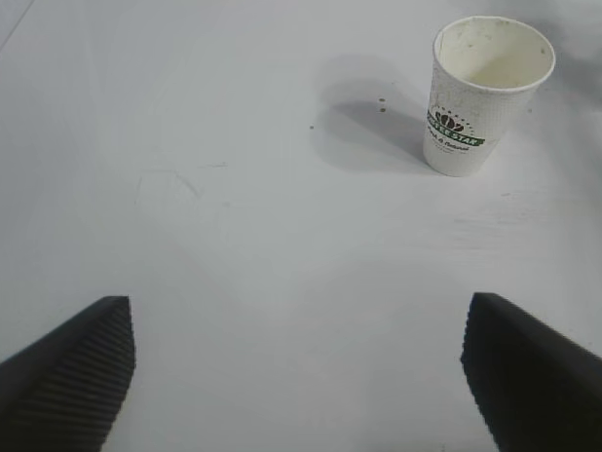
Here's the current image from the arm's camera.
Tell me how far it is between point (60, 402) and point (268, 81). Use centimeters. approx. 45.9 centimeters
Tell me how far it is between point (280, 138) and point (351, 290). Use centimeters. approx. 16.6 centimeters
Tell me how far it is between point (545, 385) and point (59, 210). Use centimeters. approx. 42.0 centimeters
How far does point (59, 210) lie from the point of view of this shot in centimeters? approx. 42.8 centimeters
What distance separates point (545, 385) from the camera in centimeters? approx. 9.0 centimeters
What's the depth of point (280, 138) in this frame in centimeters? approx. 47.1 centimeters
